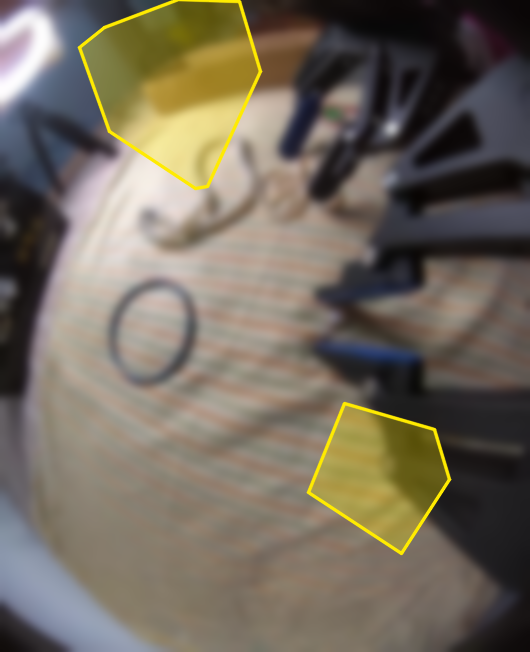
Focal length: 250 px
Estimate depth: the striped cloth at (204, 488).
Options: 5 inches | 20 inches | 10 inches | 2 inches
5 inches
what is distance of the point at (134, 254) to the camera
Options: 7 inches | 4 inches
7 inches
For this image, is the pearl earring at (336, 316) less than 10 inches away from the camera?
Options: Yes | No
Yes
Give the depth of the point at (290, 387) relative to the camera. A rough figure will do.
5 inches
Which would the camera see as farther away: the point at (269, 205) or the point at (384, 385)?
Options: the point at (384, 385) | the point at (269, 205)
the point at (269, 205)
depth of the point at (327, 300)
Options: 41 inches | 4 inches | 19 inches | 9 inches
4 inches
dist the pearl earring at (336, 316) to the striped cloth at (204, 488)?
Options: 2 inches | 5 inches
5 inches
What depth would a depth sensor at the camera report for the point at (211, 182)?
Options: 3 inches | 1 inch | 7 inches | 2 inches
7 inches
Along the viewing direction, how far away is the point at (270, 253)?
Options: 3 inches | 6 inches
6 inches
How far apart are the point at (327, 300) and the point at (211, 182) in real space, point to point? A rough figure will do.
5 inches
